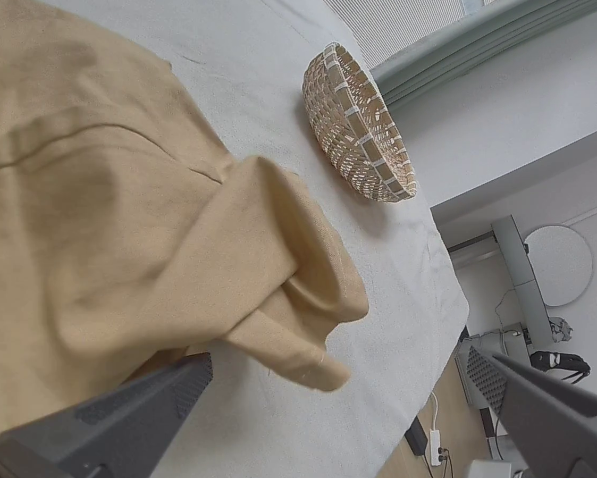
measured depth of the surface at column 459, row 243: 6.8 feet
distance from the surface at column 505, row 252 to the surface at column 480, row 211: 1.5 feet
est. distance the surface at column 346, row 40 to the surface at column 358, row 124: 3.2 feet
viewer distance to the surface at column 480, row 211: 6.4 feet
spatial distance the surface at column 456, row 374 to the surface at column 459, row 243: 3.5 feet
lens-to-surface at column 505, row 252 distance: 5.5 feet
